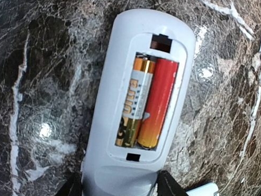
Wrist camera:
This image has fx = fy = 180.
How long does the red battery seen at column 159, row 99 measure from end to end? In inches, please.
Roughly 1.7 inches at its longest.
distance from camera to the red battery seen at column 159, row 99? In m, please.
About 0.080 metres from the camera.
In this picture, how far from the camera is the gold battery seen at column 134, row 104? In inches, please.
Around 3.1 inches.
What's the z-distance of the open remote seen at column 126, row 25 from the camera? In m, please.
It's roughly 0.079 metres from the lens.
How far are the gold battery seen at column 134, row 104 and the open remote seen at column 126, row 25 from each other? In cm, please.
They're about 3.6 centimetres apart.
